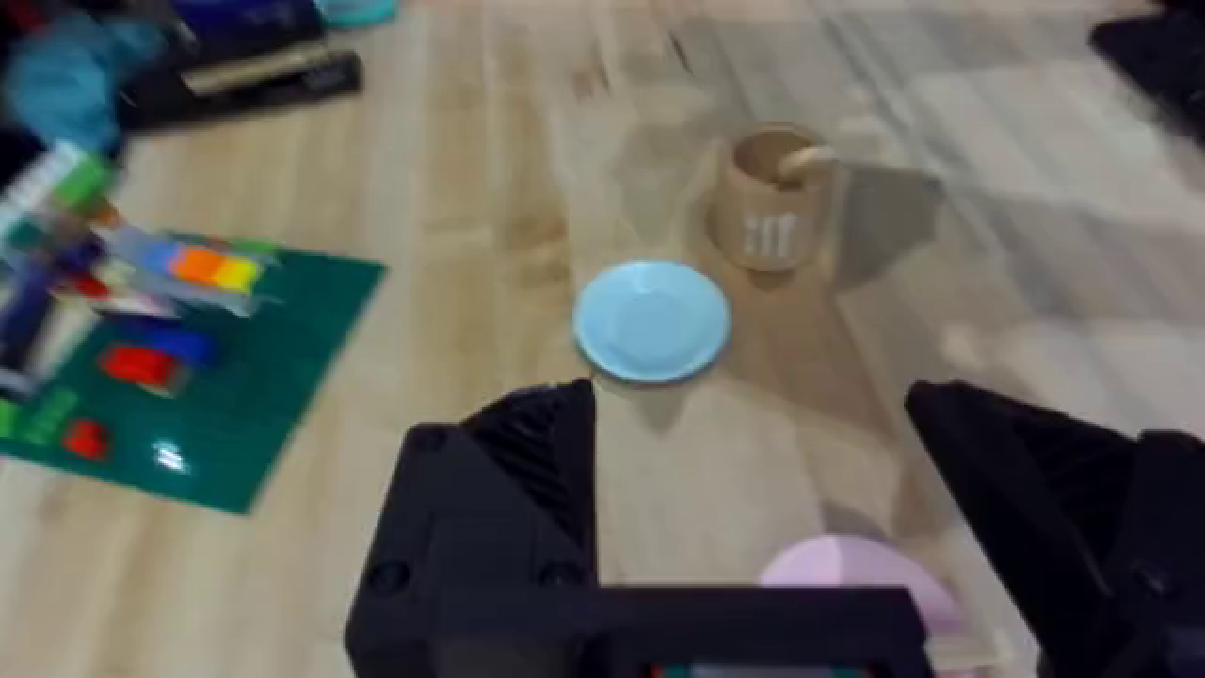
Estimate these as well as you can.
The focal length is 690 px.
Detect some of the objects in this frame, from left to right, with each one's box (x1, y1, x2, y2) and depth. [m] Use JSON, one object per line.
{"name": "green baseplate", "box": [0, 250, 384, 512], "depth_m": 0.348}
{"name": "blue cloth", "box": [2, 13, 166, 153], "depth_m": 0.585}
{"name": "blue toy brick", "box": [55, 235, 104, 275], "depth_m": 0.325}
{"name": "red toy brick", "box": [64, 420, 107, 460], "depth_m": 0.346}
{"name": "red toy brick", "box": [72, 273, 109, 298], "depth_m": 0.338}
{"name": "red toy brick", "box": [102, 345, 177, 388], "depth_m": 0.352}
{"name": "black object", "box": [119, 51, 363, 132], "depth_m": 0.509}
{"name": "blue toy brick", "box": [137, 239, 181, 273], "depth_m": 0.325}
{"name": "blue toy brick", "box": [139, 326, 217, 367], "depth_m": 0.357}
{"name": "black object", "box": [345, 380, 932, 678], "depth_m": 0.086}
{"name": "light blue plate", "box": [574, 262, 731, 382], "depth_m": 0.364}
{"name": "brown cup", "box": [714, 122, 836, 271], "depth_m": 0.379}
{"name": "black object", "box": [906, 382, 1205, 678], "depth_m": 0.096}
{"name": "black object", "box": [1090, 2, 1205, 139], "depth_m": 0.450}

